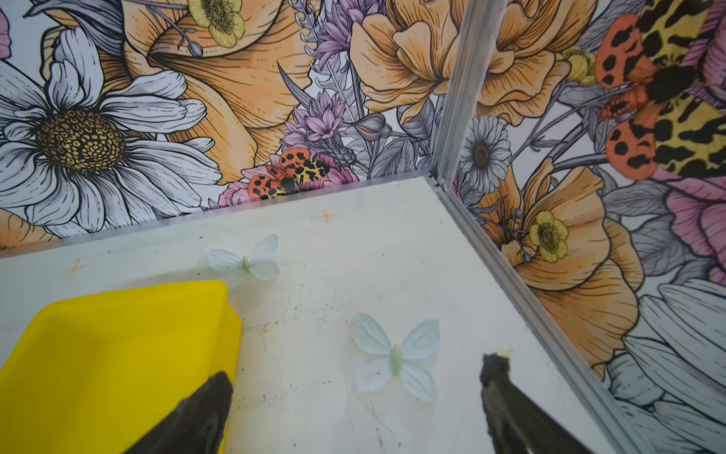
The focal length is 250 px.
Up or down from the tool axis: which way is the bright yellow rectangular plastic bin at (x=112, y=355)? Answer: down
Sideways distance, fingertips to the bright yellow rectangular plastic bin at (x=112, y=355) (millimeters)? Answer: 275 mm left
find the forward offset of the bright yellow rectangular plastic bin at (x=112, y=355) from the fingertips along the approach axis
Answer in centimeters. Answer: 14.2 cm
